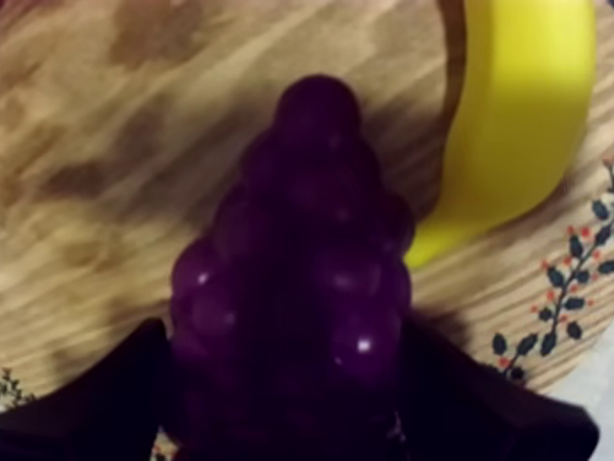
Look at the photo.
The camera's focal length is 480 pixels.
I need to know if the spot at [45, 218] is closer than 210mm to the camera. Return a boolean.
True
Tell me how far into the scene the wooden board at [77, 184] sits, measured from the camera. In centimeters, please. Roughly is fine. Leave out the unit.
15
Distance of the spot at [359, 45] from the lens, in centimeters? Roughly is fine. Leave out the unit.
13
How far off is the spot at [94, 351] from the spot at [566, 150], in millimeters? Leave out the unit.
170
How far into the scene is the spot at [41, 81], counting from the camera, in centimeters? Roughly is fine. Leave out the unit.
14
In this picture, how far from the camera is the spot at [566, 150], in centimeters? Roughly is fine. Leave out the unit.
10
